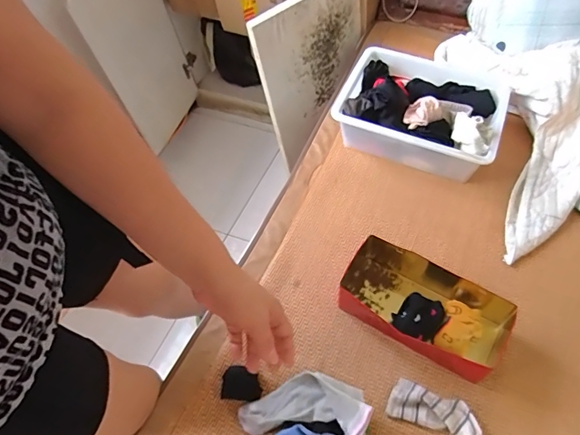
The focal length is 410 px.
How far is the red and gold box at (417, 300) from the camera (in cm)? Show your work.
Edges: (346, 267), (504, 349)
Real span ~ 32.2 cm
Apparent span = sqrt((504 - 346)**2 + (349 - 267)**2) = 178 px
Depth = focal length * real span / apparent span = 410 * 32.2 / 178 = 74.2 cm
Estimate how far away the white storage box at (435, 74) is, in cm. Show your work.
Edges: (340, 89), (501, 135)
Real span ~ 40.5 cm
Apparent span = sqrt((501 - 340)**2 + (135 - 89)**2) = 167 px
Depth = focal length * real span / apparent span = 410 * 40.5 / 167 = 99.4 cm
